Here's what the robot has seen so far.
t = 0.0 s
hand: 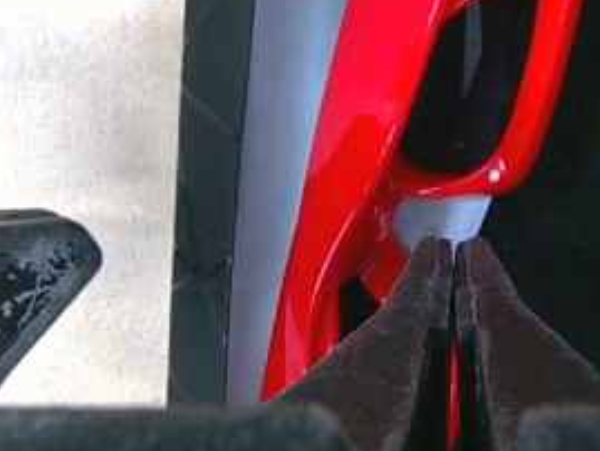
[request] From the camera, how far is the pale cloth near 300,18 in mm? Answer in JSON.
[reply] {"answer_mm": 171}
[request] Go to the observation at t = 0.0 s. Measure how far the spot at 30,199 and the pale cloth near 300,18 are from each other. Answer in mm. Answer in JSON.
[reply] {"answer_mm": 85}
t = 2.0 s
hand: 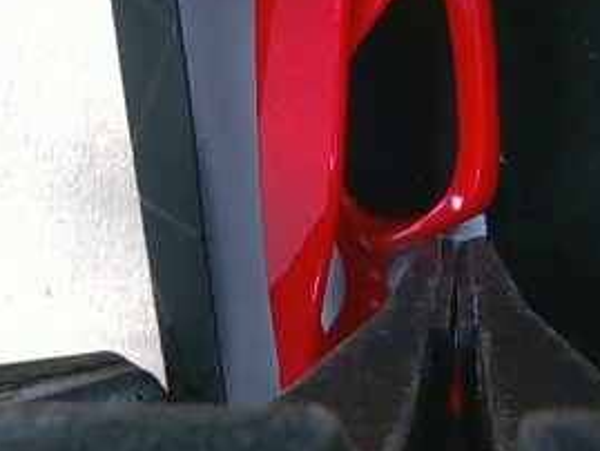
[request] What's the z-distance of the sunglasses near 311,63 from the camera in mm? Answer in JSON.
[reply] {"answer_mm": 129}
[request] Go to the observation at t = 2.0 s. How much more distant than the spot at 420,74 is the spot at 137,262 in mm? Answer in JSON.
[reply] {"answer_mm": 56}
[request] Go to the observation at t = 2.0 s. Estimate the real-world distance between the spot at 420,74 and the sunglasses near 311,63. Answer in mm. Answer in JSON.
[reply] {"answer_mm": 20}
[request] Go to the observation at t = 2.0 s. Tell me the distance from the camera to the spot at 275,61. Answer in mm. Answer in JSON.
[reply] {"answer_mm": 134}
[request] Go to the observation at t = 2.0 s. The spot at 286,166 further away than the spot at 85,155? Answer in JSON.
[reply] {"answer": false}
